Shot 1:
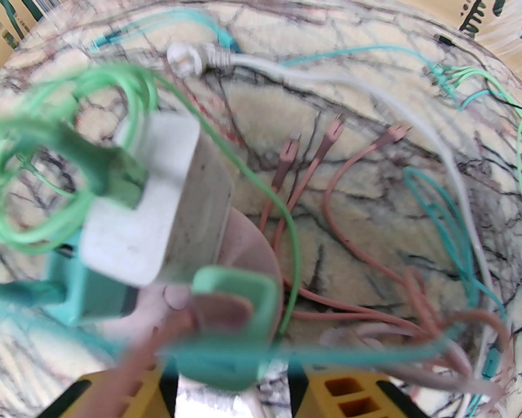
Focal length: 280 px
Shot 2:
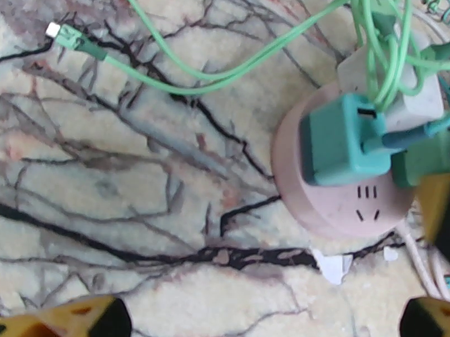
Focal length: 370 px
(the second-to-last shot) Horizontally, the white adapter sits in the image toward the left.
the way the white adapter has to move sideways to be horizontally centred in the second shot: left.
